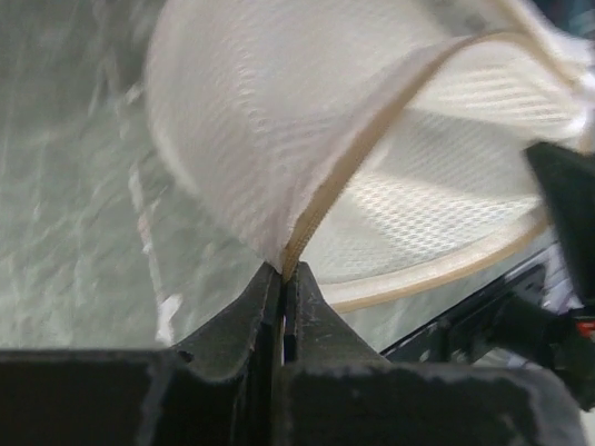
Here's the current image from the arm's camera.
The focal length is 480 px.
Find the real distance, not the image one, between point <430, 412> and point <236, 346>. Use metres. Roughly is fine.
0.06
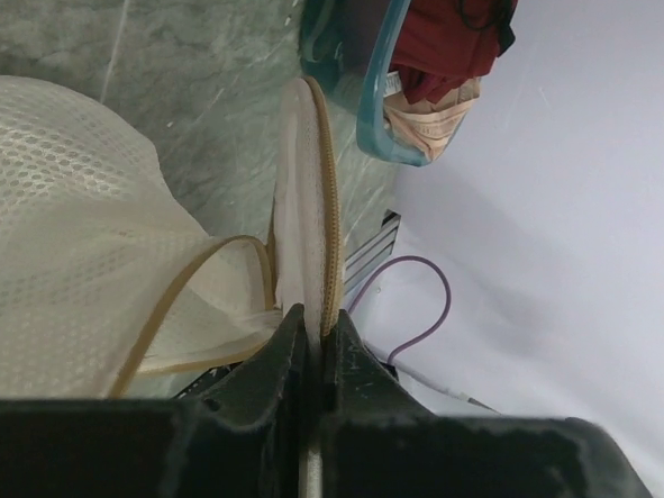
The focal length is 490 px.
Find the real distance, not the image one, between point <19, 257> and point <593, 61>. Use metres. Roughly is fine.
0.56
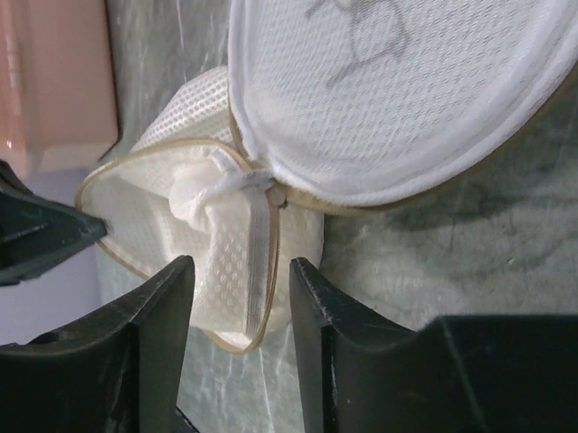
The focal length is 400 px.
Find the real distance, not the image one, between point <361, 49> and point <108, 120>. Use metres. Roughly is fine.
0.40
